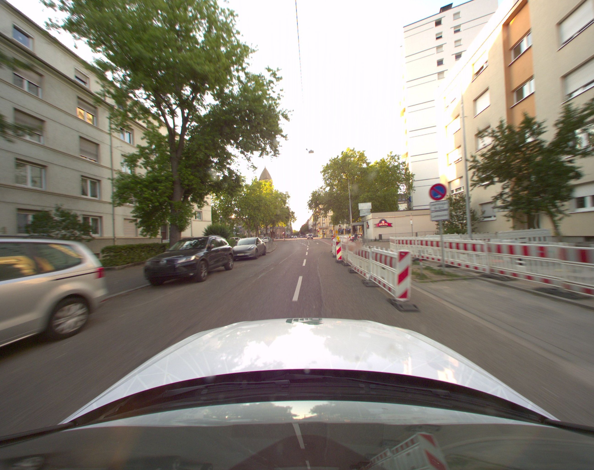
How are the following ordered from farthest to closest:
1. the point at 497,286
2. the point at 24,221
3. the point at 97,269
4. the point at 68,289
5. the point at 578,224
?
the point at 24,221
the point at 578,224
the point at 497,286
the point at 97,269
the point at 68,289

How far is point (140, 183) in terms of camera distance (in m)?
13.3

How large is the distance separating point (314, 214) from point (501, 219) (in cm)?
4204

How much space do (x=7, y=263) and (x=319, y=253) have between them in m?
16.7

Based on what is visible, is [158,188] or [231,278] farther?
[158,188]

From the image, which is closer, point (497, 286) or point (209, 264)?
point (497, 286)

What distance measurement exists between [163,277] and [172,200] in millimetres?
9352

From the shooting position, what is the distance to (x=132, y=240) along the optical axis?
21573 millimetres

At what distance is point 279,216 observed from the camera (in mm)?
78796

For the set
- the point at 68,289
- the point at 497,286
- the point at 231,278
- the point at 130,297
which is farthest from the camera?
the point at 231,278

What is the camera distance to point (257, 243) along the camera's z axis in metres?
16.8

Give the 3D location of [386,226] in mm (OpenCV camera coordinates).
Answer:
(12890, -1109, 33703)

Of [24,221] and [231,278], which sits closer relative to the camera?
[231,278]

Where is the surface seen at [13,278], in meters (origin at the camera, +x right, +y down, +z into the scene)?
(-4.32, 0.66, 3.33)

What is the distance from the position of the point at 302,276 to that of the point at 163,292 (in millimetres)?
4537

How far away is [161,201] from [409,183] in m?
44.2

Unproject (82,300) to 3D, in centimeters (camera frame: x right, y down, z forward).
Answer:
(-391, 117, 397)

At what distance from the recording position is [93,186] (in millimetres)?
18655

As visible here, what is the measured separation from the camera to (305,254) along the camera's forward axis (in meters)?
18.2

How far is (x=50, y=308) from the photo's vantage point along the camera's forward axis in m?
3.43

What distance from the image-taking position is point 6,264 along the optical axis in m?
4.08

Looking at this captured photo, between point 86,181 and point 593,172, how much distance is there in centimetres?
3140

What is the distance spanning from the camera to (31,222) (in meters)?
14.1
